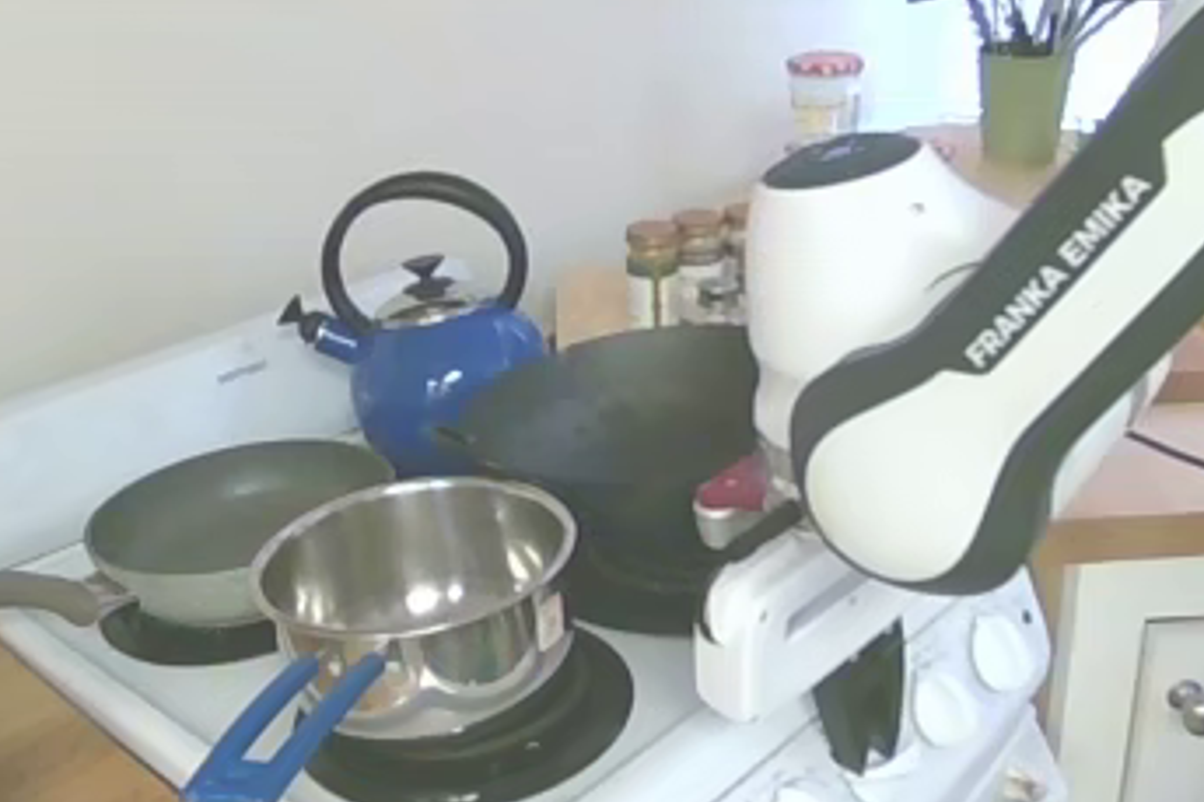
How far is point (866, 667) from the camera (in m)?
0.705
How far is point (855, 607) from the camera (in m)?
0.668
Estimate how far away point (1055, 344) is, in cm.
43.4
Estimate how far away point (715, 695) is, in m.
0.648
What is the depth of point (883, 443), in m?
0.478
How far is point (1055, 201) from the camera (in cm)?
42.2
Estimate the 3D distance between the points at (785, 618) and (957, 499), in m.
0.184
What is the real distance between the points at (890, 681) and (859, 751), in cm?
4.1
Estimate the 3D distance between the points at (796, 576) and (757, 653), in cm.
3.9
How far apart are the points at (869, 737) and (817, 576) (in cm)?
14.1
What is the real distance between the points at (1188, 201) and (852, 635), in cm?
33.1
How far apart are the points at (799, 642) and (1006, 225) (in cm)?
21.8
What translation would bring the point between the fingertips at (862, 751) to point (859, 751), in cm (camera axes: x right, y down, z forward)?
-0.7, -0.6, -2.1
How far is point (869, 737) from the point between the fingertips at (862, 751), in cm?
2.6
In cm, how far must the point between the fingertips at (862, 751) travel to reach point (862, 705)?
5.0
